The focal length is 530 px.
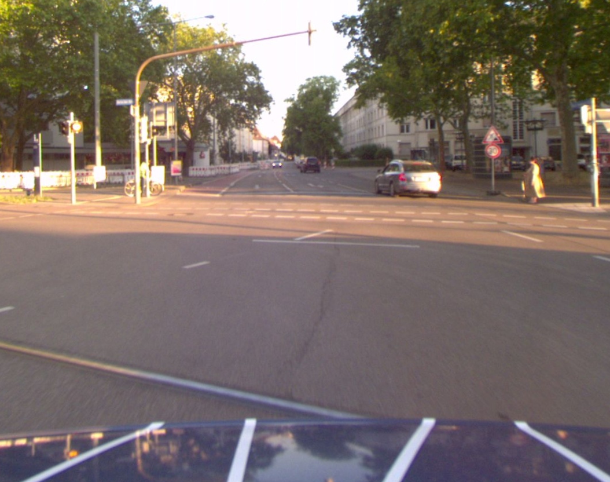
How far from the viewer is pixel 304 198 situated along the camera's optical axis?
22.3 m

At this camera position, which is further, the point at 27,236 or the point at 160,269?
the point at 27,236

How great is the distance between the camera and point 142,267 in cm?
805

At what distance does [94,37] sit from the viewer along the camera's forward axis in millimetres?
29560

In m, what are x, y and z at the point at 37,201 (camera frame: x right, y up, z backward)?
(-11.08, 1.56, -20.74)

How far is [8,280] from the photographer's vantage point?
7255 mm

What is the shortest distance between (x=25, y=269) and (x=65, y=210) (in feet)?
36.7

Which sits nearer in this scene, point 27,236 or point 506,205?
point 27,236

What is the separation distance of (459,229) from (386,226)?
165 cm

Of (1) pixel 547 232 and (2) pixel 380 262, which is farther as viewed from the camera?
(1) pixel 547 232

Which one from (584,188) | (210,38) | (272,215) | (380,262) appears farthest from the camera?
(210,38)

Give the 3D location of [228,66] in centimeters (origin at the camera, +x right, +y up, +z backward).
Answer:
(-947, 2130, -6151)

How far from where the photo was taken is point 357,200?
2146 centimetres

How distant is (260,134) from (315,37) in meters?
40.7

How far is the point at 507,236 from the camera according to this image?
11516mm

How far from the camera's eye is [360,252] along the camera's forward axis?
9553 mm

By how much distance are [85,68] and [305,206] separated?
1920cm

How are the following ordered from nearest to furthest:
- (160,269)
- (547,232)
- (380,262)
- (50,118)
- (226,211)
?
1. (160,269)
2. (380,262)
3. (547,232)
4. (226,211)
5. (50,118)

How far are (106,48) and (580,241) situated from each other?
32.0 meters

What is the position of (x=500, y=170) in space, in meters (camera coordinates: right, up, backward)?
(11.87, 4.48, -33.69)

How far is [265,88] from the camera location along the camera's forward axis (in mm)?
55267

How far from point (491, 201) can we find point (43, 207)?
17.7m

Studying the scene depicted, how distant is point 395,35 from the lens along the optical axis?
29618mm
